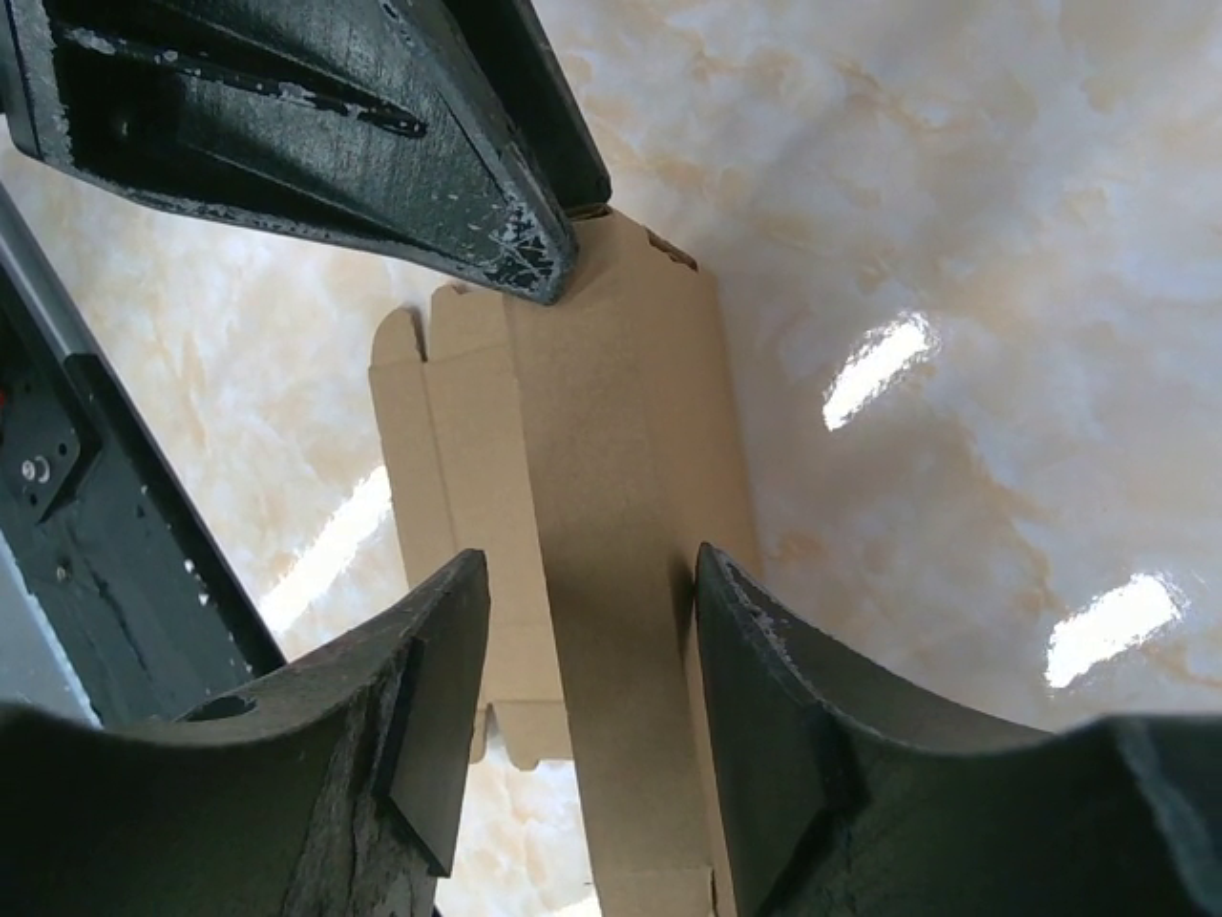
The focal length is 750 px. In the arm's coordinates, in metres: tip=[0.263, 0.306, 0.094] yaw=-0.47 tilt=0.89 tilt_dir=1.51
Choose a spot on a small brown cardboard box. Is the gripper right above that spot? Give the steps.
Small brown cardboard box: at (562, 440)
Where the gripper would land: (592, 566)
Error right in the picture ≈ -0.003 m
Error up in the picture ≈ 0.024 m
Picture right, in the arm's axes = (cos(yaw), sin(yaw)) = (cos(-0.47), sin(-0.47)) = (0.892, -0.453)
Picture up, in the arm's axes = (-sin(yaw), cos(yaw)) = (0.453, 0.892)
Move = error right × picture right + error up × picture up = -0.003 × (0.892, -0.453) + 0.024 × (0.453, 0.892) = (0.008, 0.023) m
Target = tip + move = (0.263, 0.306) + (0.008, 0.023) = (0.271, 0.329) m
Distance to move = √(0.008² + 0.023²) = 0.024 m
Lined up (within 0.02 m)? 0.024 ≥ 0.02, so no
